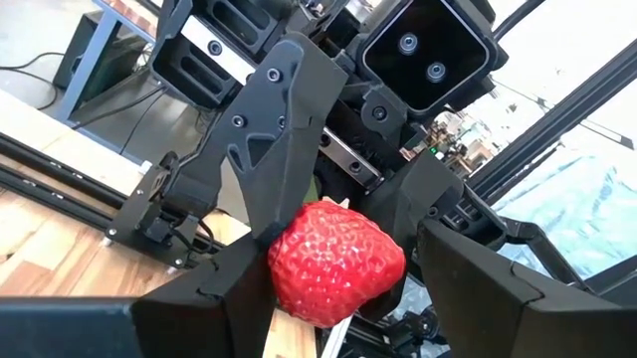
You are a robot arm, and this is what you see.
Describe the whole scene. Black robot arms and grippers meet around a shiny red strawberry in the middle of the view. Below them is a light wooden tabletop with dark metal rails on it. The view is tilted, with cables and equipment on the floor in the background and a bright area on the right.
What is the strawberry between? It is between the dark fingers of robot grippers.
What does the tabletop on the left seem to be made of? It seems to be made of wood.
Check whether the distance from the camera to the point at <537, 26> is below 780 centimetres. yes
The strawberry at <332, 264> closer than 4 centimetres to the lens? no
